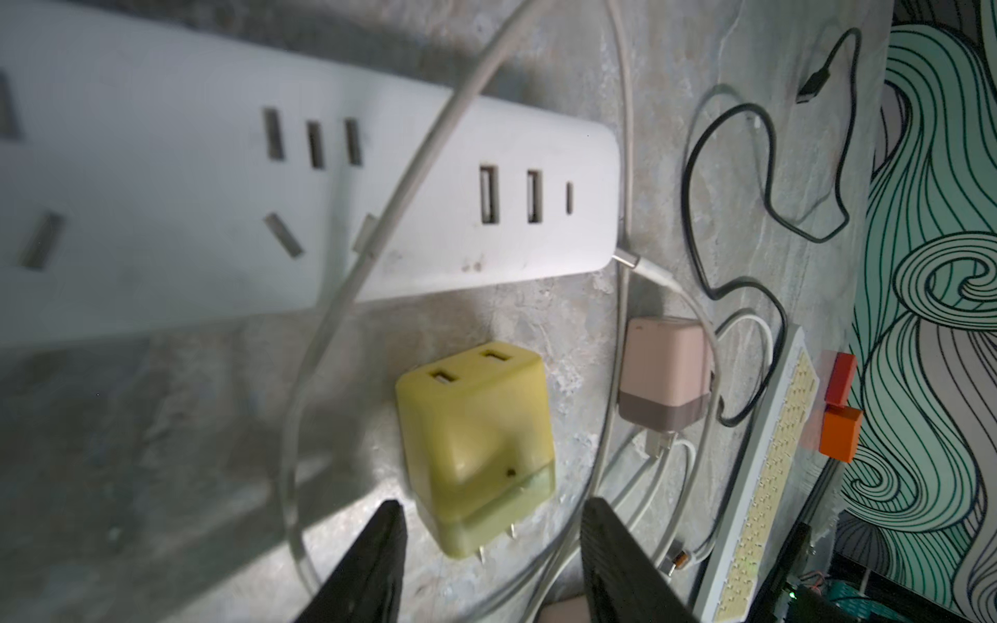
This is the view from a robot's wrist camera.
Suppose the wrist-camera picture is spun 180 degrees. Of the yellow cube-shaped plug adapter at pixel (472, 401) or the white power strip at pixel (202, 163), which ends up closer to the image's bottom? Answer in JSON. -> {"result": "the white power strip"}
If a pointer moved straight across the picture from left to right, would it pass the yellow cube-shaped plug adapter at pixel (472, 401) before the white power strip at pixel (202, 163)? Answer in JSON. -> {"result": "no"}
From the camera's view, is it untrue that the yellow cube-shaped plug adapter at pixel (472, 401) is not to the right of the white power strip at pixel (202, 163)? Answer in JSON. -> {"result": "yes"}
